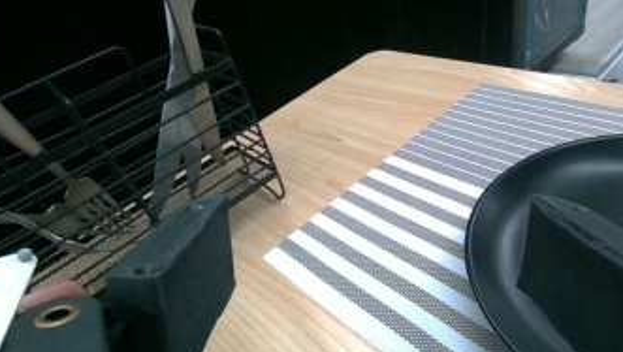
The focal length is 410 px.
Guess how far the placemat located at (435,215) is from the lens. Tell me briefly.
Roughly 297 mm.
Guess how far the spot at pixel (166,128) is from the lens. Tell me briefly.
Roughly 316 mm.
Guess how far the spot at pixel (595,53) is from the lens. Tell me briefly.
Roughly 1632 mm.
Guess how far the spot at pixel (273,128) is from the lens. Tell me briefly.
Roughly 472 mm.
